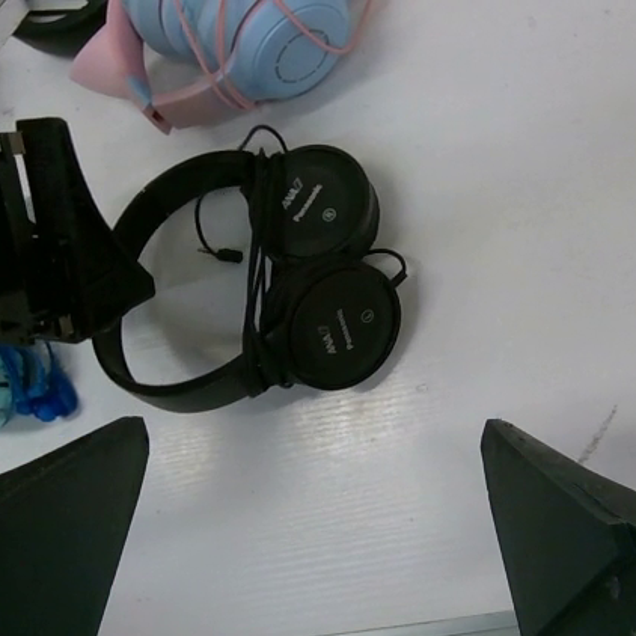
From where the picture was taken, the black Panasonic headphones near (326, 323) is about 29.0 centimeters away.
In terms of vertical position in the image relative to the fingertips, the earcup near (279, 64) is further up.
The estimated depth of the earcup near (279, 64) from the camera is 30.6 centimeters.
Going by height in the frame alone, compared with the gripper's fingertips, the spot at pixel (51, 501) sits lower.
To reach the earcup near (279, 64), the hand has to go left.
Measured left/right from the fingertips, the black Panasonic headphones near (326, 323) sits 0.1 centimeters right.
